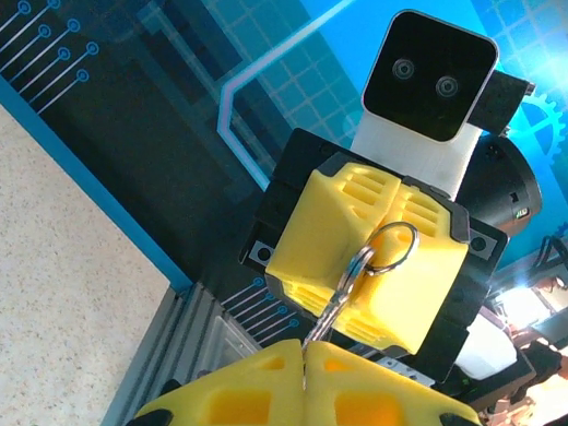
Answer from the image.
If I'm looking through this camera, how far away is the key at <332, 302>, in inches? 3.9 inches
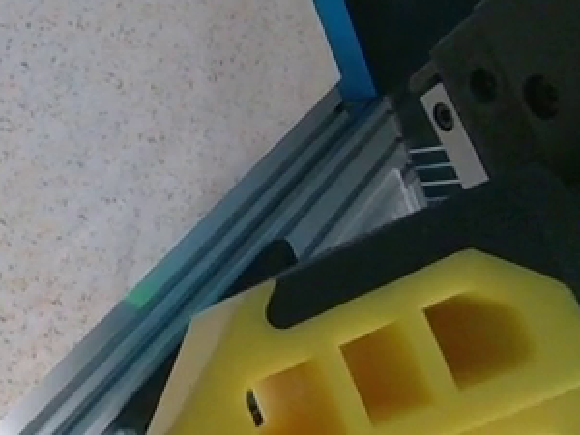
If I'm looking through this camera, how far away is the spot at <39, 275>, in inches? 16.1 inches
